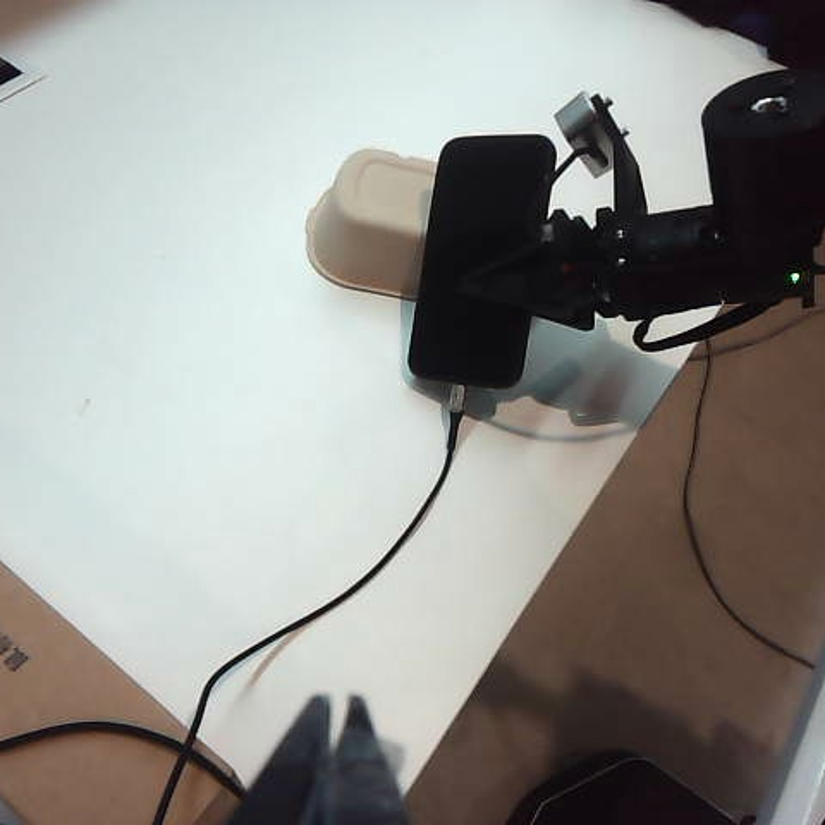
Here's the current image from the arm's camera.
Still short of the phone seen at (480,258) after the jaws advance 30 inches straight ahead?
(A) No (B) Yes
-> (A) No
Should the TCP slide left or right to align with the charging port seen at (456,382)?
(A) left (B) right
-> (B) right
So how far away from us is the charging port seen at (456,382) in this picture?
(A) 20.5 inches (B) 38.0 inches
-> (A) 20.5 inches
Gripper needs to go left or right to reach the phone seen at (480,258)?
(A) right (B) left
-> (A) right
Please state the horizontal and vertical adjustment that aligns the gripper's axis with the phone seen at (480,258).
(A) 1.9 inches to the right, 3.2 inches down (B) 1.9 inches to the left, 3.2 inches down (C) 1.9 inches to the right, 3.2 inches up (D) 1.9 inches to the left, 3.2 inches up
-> (A) 1.9 inches to the right, 3.2 inches down
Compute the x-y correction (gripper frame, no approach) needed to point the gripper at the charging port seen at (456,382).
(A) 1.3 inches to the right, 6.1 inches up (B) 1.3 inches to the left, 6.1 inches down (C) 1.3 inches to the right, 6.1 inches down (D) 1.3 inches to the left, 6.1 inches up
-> (C) 1.3 inches to the right, 6.1 inches down
